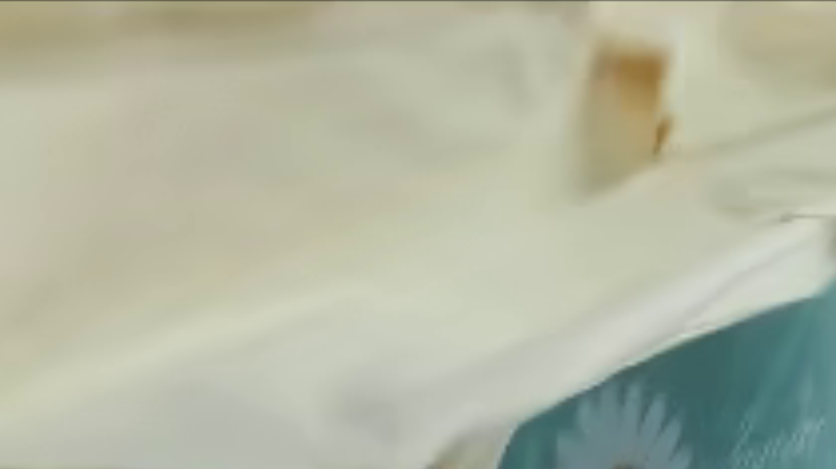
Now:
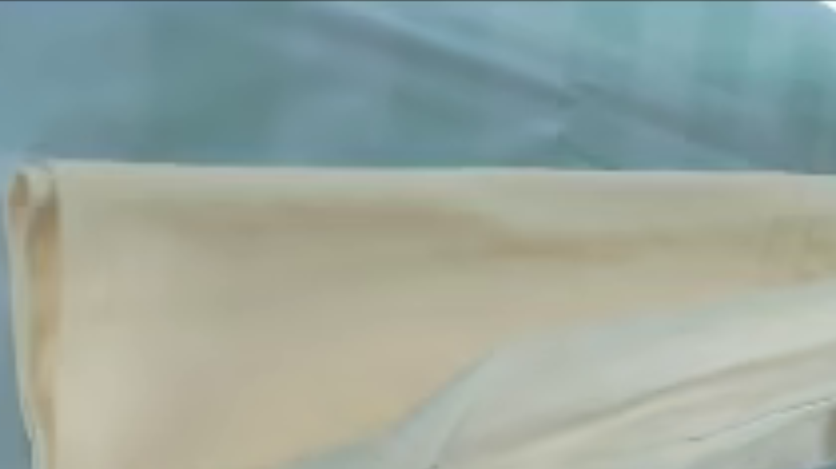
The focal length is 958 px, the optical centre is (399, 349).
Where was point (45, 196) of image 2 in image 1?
out of view
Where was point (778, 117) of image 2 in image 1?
out of view
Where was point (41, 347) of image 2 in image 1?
out of view
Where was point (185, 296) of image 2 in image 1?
out of view
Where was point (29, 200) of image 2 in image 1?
out of view
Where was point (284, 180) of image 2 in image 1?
out of view
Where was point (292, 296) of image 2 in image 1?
out of view
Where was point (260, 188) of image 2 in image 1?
out of view
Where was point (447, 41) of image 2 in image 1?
out of view
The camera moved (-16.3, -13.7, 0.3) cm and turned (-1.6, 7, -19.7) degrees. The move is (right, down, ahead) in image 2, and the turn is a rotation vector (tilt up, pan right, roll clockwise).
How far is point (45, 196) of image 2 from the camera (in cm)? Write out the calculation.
Same point in image 1: out of view, so can't triangulate
Depth by eye ≈ 22.3 cm
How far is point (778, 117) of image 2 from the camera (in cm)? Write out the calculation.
Same point in image 1: out of view, so can't triangulate
Depth by eye ≈ 43.9 cm
